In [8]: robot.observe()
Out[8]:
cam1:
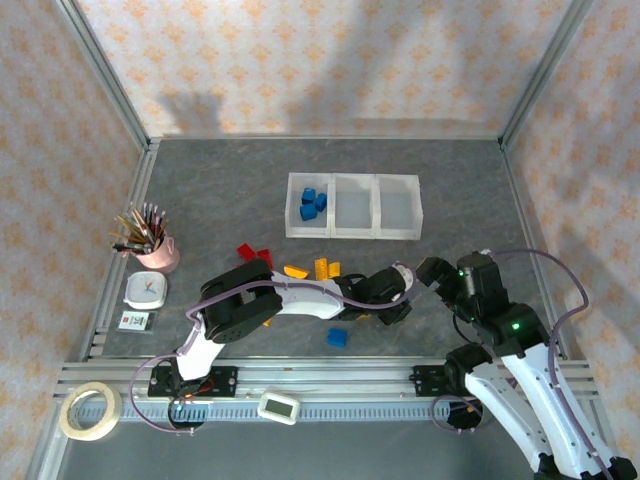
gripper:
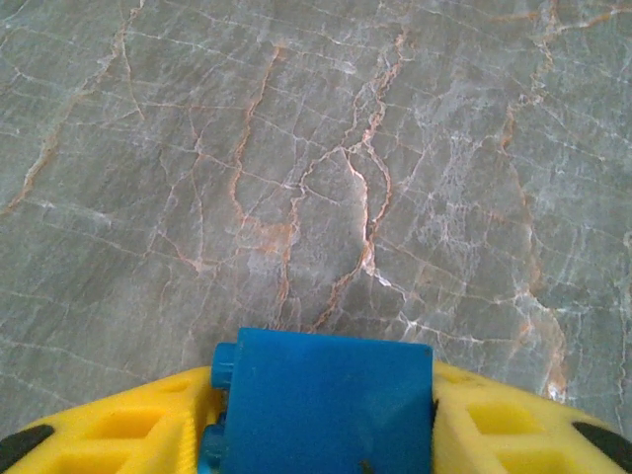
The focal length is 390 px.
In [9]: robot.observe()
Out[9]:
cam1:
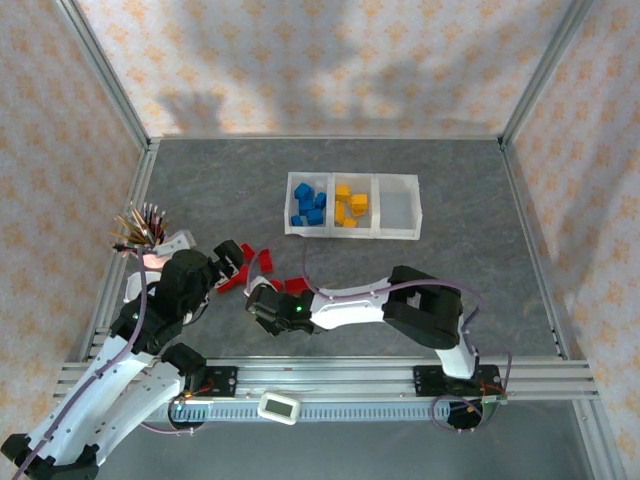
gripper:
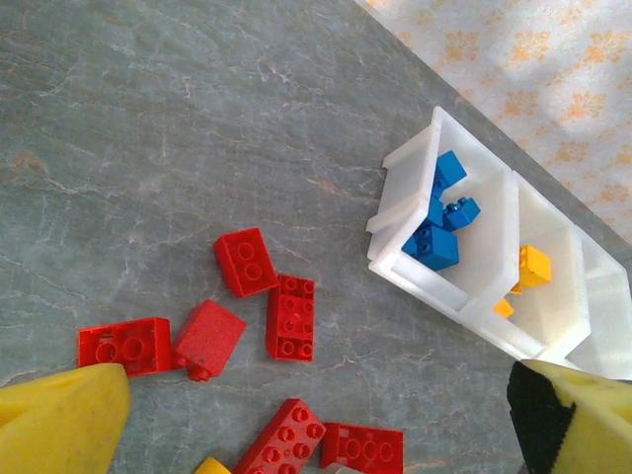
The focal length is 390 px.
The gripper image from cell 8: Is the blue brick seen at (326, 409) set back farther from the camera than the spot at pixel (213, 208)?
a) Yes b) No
b
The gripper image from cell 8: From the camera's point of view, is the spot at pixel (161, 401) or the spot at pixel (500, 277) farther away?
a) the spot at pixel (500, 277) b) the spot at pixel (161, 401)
a
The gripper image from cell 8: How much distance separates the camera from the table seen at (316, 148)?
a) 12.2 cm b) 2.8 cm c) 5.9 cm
a
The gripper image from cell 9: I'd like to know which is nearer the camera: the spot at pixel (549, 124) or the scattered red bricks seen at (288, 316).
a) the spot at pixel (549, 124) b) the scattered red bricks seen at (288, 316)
b
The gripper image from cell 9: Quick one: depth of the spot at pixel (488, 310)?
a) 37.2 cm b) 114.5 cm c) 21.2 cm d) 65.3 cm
a
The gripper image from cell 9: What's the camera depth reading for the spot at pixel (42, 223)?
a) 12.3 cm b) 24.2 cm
b
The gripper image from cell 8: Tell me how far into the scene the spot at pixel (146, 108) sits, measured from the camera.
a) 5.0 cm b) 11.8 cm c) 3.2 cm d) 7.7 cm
b
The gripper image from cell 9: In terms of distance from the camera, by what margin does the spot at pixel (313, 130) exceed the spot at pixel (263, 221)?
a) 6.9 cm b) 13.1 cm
a
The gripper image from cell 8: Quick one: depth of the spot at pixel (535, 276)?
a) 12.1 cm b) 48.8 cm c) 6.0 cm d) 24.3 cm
a
